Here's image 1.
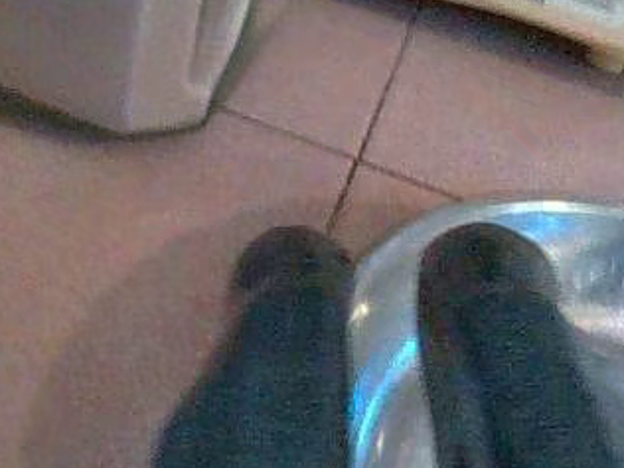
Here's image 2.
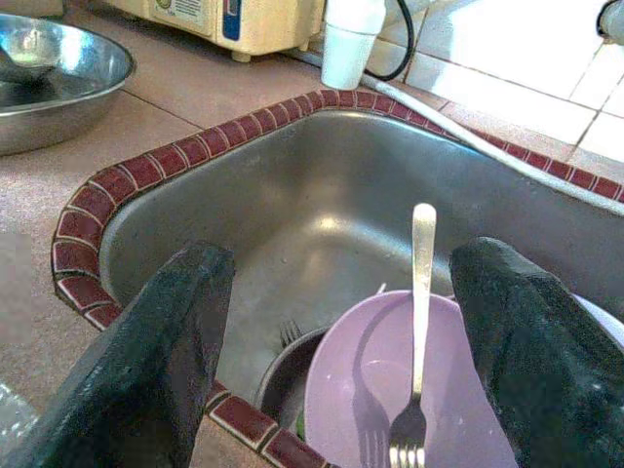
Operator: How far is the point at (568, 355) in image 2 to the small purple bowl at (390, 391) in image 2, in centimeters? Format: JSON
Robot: {"result_cm": 22}
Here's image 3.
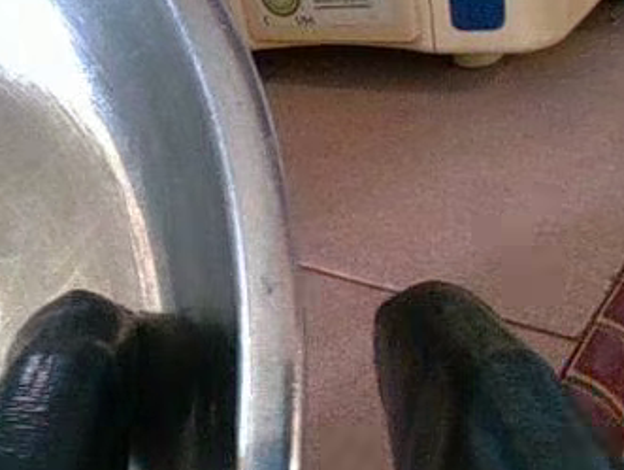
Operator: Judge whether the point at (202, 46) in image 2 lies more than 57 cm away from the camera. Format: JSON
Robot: {"result": false}
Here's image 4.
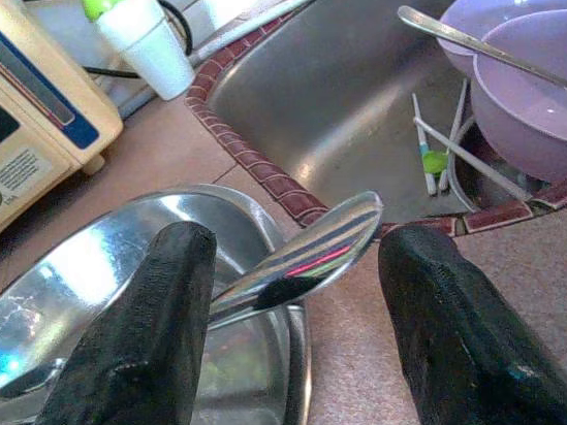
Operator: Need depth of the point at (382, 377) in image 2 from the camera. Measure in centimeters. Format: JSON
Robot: {"result_cm": 26}
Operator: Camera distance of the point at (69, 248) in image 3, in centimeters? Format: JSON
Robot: {"result_cm": 11}
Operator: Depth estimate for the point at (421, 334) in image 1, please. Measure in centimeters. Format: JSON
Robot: {"result_cm": 9}
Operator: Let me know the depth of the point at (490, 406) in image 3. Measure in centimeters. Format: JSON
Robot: {"result_cm": 7}
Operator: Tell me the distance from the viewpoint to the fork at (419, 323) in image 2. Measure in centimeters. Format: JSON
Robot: {"result_cm": 24}
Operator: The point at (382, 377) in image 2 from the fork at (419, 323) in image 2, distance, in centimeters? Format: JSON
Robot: {"result_cm": 5}
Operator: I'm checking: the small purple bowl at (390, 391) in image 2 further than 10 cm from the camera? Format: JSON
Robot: {"result": true}
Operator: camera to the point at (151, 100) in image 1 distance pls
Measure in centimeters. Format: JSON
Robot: {"result_cm": 21}
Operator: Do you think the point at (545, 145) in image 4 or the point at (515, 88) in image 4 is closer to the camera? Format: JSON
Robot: {"result": "point at (545, 145) in image 4"}
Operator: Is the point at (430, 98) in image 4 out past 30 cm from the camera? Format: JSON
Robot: {"result": true}
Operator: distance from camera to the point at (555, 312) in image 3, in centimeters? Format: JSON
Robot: {"result_cm": 19}
